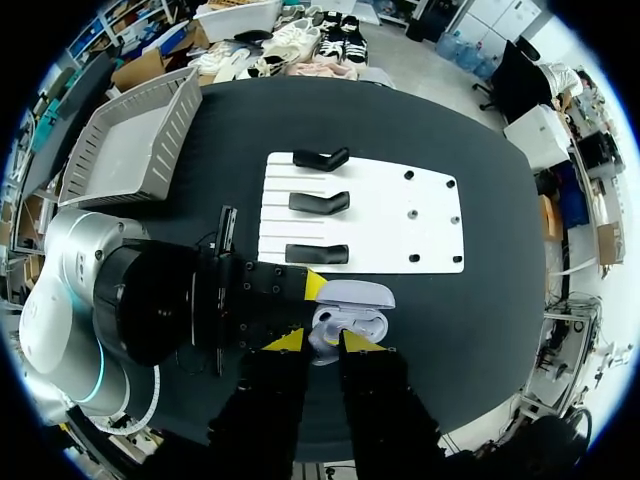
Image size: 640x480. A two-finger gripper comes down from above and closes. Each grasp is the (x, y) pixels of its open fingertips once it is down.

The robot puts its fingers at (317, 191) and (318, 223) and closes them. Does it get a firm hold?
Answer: Yes

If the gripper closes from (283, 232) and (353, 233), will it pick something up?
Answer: No

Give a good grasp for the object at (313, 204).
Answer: [[317, 191], [317, 223]]

